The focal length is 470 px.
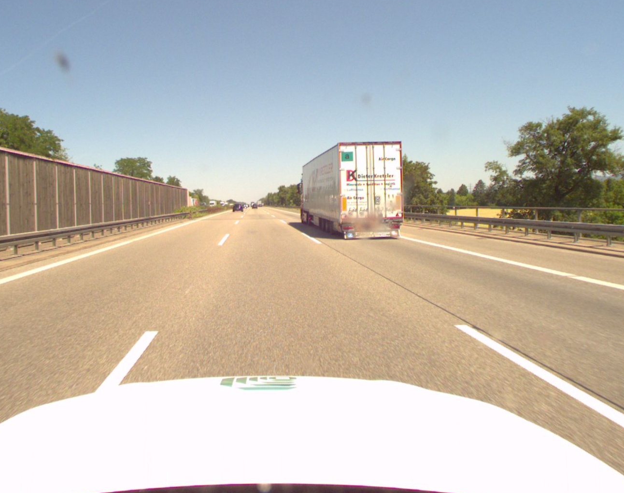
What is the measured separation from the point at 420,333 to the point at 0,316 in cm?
566

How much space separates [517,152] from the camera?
6444cm

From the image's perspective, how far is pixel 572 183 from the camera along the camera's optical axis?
61259 mm

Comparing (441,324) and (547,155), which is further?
(547,155)

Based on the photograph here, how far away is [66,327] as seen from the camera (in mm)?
5734

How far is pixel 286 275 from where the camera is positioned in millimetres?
9903

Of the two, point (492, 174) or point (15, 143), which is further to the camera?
point (492, 174)

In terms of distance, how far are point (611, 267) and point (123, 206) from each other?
25134 mm

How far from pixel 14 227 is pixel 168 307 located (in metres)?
11.3

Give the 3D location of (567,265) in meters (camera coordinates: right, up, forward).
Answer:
(5.67, -0.36, 11.58)

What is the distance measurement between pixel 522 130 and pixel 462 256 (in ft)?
169

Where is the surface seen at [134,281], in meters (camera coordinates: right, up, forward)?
(-3.60, -0.70, 9.11)

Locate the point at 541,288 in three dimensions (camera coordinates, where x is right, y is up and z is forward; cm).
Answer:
(385, -66, 877)

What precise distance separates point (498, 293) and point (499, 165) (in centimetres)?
5830

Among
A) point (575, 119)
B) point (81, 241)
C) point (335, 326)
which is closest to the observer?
point (335, 326)

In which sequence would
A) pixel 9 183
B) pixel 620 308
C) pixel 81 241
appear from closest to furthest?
pixel 620 308 < pixel 9 183 < pixel 81 241

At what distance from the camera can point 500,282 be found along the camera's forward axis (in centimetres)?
939

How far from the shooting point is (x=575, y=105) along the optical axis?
5737cm

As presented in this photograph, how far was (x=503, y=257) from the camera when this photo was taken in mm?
13132

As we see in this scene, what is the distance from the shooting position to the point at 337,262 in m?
12.2

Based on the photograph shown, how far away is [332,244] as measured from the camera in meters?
17.3

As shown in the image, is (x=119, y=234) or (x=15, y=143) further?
(x=15, y=143)

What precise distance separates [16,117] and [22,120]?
1143 mm
